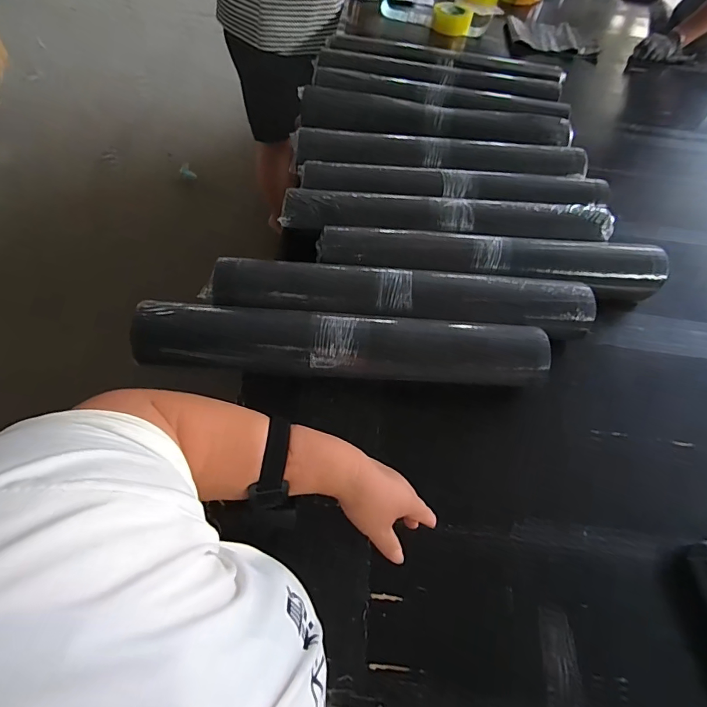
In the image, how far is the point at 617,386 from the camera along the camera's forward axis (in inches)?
27.25

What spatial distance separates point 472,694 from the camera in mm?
472

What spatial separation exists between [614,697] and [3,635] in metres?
0.600

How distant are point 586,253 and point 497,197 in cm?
19.1

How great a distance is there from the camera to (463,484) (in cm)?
58.6

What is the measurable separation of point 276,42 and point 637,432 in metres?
1.481

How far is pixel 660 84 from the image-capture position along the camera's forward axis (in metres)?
1.450

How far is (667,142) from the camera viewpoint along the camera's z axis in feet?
3.638

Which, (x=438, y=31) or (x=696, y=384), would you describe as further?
(x=438, y=31)

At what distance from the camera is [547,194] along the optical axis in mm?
793

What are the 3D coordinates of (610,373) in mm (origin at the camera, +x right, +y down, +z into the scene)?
(411, 31, 700)

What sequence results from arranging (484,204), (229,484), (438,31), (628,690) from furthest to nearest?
(438,31)
(484,204)
(628,690)
(229,484)

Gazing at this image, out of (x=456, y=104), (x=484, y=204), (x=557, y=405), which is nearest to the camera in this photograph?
(x=557, y=405)

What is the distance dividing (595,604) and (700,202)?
0.984 metres

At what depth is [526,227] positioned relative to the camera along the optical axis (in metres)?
0.760

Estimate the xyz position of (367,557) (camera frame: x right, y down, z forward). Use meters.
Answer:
(0.016, 0.248, 0.527)

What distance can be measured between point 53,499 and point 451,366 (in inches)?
20.56

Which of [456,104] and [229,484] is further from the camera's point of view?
[456,104]

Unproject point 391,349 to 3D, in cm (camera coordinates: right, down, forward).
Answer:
(5.3, -0.5, 60.2)

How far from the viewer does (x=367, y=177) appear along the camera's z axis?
808 mm

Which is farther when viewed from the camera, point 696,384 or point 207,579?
point 696,384

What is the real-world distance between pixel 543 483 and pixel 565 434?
0.285 feet

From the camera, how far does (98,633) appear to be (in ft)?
0.440
